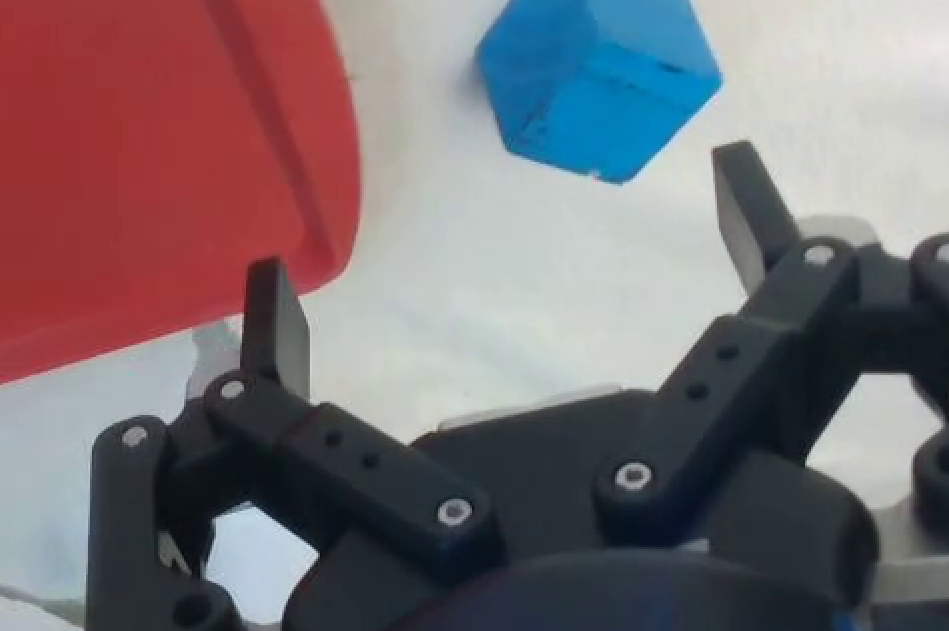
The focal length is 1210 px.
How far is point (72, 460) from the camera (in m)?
0.587
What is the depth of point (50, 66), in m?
0.392
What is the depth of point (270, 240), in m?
0.474
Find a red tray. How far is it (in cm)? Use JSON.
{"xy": [2, 134], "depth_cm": 41.4}
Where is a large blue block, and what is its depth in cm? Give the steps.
Pixel: (596, 60)
Endpoints: (510, 4), (680, 127)
Apparent size = sqrt((680 - 510)**2 + (127 - 4)**2) = 210 px
True size ~ 6.7 cm
Depth = focal length * true size / apparent size = 1210 * 6.7 / 210 = 38.6 cm
